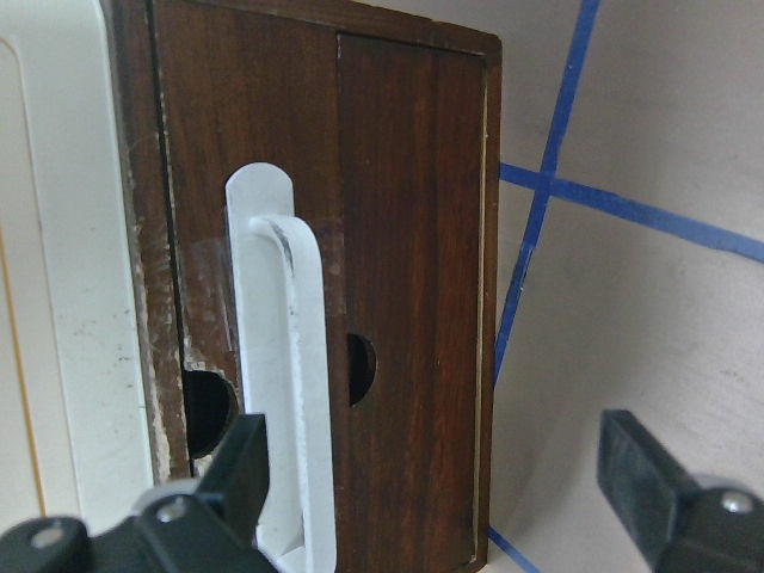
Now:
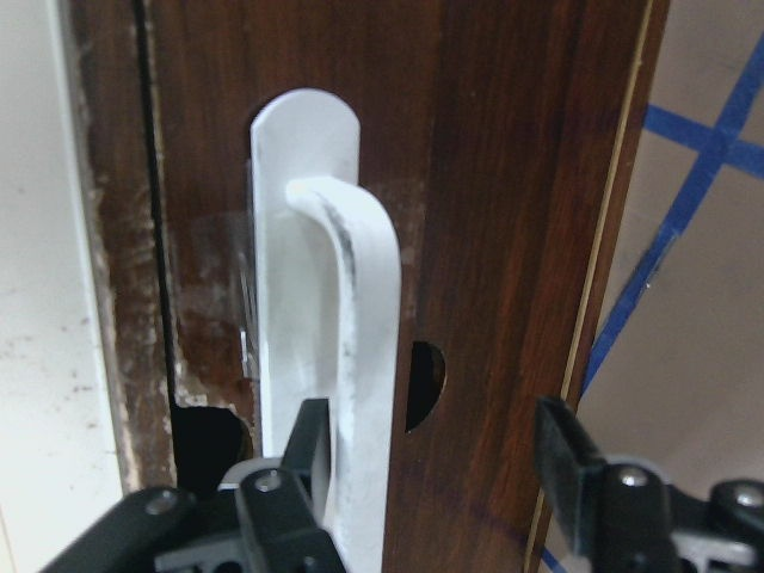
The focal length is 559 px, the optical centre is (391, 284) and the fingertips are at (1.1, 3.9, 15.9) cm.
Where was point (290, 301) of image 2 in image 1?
[256, 294]
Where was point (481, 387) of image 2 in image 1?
[407, 373]
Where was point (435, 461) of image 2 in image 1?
[378, 432]
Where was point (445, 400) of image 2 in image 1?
[379, 382]
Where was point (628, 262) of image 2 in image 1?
[507, 274]
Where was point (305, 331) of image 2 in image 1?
[267, 315]
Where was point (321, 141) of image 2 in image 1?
[269, 192]
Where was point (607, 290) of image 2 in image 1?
[497, 298]
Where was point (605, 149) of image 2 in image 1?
[473, 195]
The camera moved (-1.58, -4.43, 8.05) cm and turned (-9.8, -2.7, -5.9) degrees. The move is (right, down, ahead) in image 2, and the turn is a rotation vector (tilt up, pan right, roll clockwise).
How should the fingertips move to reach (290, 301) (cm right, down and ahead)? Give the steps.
Match in image 1: (256, 294)
Lens distortion: small
With the camera's turn undone = (256, 294) rotated by (9.8, 2.7, 5.9) degrees = (287, 186)
Parallax in y = 186 - 301 = -115 px
Pixels from centre = 186 - 284 = -98 px
Depth = (focal length * move down - pixels from centre * move ahead) / parallax = (559 * (-4.43) - (-98) * 8.05) / (-115) = (-2476.37 - (-788.9)) / (-115) = -1687.47 / (-115) = 14.7 cm
Right of the camera = (x - centre x) * depth / focal length = (290 - 391) * 14.7 / 559 = -2.7 cm
Down from the camera = (y - centre y) * depth / focal length = (301 - 284) * 14.7 / 559 = 0.4 cm
Offset = (right, down, depth) - fingertips = (-2.7, 0.4, 14.7) - (1.1, 3.9, 15.9) = (-3.8, -3.5, -1.2) cm
Between the fingers? no
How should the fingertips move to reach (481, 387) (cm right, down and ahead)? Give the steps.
Match in image 1: (407, 373)
Lens distortion: small
With the camera's turn undone = (407, 373) rotated by (9.8, 2.7, 5.9) degrees = (429, 279)
Parallax in y = 279 - 387 = -108 px
Pixels from centre = 279 - 284 = -5 px
Depth = (focal length * move down - pixels from centre * move ahead) / parallax = (559 * (-4.43) - (-5) * 8.05) / (-108) = (-2476.37 - (-40.25)) / (-108) = -2436.12 / (-108) = 22.6 cm
Right of the camera = (x - centre x) * depth / focal length = (481 - 391) * 22.6 / 559 = 3.6 cm
Down from the camera = (y - centre y) * depth / focal length = (387 - 284) * 22.6 / 559 = 4.2 cm
Offset = (right, down, depth) - fingertips = (3.6, 4.2, 22.6) - (1.1, 3.9, 15.9) = (2.5, 0.3, 6.7) cm
Between the fingers? no
